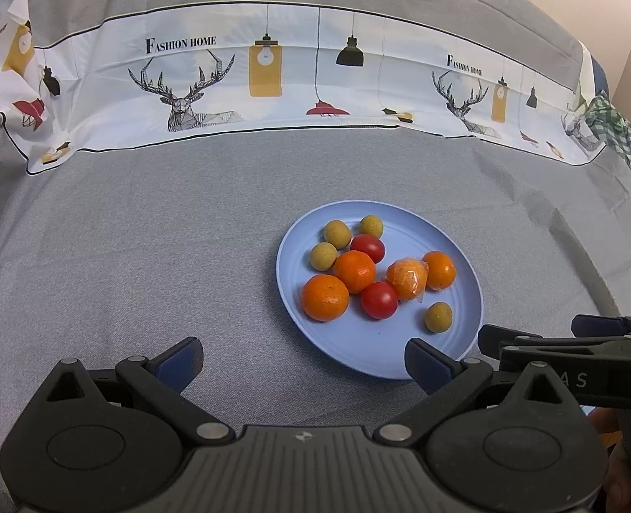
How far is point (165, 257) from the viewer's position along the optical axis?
28.0 cm

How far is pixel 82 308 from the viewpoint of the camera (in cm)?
22.3

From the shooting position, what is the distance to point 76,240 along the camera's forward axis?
10.53 inches

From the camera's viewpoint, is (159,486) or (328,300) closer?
(159,486)

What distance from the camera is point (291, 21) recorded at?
45.7cm

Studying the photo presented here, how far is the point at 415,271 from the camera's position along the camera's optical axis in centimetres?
26.6

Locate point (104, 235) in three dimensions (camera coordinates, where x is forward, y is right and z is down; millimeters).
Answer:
(281, -228, -25)

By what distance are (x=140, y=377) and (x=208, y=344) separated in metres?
0.161

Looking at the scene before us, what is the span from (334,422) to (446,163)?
44.5 cm

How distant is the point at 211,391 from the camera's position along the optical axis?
207mm

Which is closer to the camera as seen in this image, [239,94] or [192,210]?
[192,210]

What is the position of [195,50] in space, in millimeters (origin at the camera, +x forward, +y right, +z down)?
(439, -212, -372)

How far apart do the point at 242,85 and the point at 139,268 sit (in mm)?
415

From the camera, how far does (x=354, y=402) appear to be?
0.716 ft

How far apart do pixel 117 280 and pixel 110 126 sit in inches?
13.06

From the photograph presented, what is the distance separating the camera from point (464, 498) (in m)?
0.037

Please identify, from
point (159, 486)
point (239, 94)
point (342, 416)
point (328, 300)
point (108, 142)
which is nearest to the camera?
point (159, 486)

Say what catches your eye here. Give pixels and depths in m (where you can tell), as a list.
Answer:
- green checked cloth [619,136]
- grey cloth [147,245]: 0.284 m
- light blue plate [461,341]: 0.249 m
